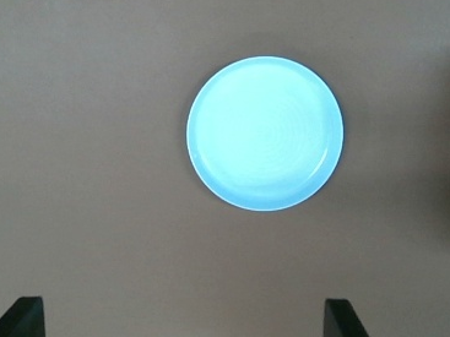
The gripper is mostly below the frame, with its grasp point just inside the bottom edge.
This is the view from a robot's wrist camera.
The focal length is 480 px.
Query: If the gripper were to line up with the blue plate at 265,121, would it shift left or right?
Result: right
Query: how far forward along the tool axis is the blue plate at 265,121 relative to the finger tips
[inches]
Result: 16.5 in
